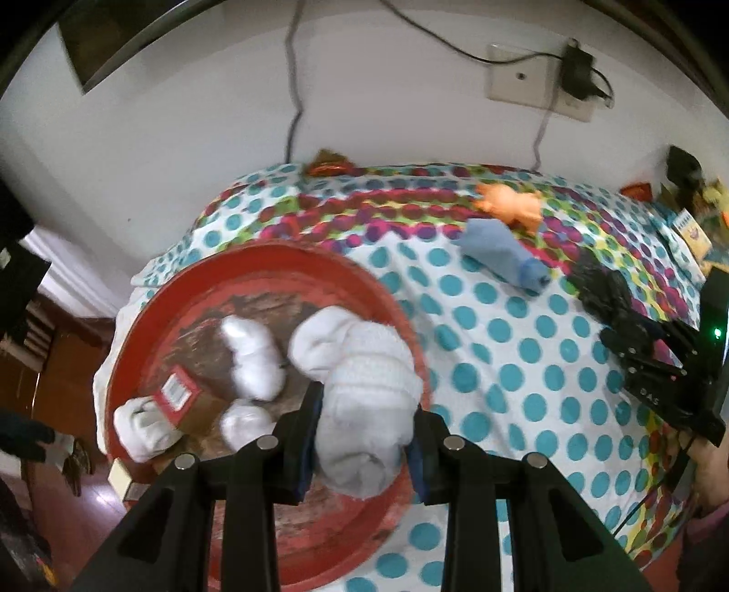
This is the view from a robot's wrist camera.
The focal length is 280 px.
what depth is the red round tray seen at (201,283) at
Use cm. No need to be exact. 28 cm
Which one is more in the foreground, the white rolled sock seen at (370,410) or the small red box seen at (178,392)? the white rolled sock
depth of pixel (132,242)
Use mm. 542 mm
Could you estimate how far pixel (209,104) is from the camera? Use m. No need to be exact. 0.28 m
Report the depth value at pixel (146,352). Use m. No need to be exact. 0.26 m
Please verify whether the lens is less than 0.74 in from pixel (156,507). no
